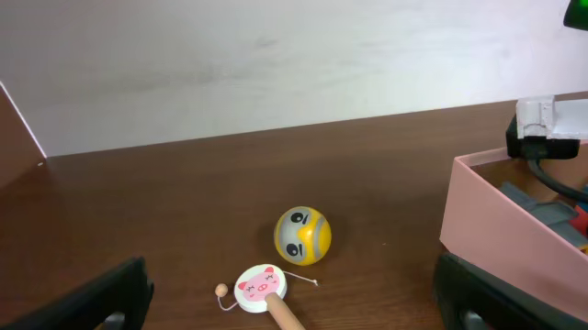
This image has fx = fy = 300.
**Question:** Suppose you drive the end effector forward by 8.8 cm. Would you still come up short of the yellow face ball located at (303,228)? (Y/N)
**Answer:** Y

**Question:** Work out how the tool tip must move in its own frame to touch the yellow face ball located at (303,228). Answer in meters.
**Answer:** Go 0.01 m right, 0.10 m down and 0.16 m forward.

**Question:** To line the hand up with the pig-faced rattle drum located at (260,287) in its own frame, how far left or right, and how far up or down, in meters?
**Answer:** Go 0.03 m left and 0.15 m down.

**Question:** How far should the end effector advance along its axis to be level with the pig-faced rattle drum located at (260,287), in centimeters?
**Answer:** Around 13 cm to go.

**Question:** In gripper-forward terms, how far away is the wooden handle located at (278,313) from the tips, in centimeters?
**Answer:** Looks like 10 cm.

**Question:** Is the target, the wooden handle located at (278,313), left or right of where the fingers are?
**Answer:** I'd say left.

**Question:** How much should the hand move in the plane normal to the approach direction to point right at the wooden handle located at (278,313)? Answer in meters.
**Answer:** To center the wooden handle located at (278,313) on the tool axis, the gripper moves 0.01 m left and 0.15 m down.

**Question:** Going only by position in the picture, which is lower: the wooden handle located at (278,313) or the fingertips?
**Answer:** The wooden handle located at (278,313) is lower in the picture.

